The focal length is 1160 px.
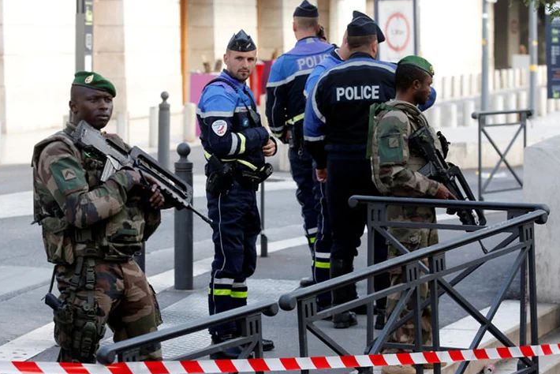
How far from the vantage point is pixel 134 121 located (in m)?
27.3

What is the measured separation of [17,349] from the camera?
23.0ft

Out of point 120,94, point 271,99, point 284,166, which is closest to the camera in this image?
point 271,99

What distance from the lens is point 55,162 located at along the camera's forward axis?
4.94 meters

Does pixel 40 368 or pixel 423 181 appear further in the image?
pixel 423 181

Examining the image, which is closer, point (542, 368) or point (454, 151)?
point (542, 368)

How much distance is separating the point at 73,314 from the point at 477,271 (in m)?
4.93

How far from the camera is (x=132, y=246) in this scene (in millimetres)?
5121

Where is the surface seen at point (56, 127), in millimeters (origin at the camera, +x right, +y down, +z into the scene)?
(-4931, -1313, 25510)

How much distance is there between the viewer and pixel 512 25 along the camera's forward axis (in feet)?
208

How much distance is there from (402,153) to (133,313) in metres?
1.79

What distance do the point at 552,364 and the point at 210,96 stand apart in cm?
278

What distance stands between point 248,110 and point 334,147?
71 cm

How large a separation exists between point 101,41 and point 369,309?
74.5ft

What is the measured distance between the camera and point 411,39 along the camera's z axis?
1412cm

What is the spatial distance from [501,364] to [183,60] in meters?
26.2

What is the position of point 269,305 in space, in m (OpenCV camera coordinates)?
(-0.04, 0.42, 4.10)

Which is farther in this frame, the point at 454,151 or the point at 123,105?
the point at 123,105

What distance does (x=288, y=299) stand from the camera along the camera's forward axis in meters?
4.15

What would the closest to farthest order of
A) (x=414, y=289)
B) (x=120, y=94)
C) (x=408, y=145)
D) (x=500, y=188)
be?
(x=414, y=289) < (x=408, y=145) < (x=500, y=188) < (x=120, y=94)

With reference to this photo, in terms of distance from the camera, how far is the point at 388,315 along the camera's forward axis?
6.03 meters

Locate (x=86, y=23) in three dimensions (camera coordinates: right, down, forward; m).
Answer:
(-2.07, -1.75, 12.34)

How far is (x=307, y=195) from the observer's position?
8578 millimetres
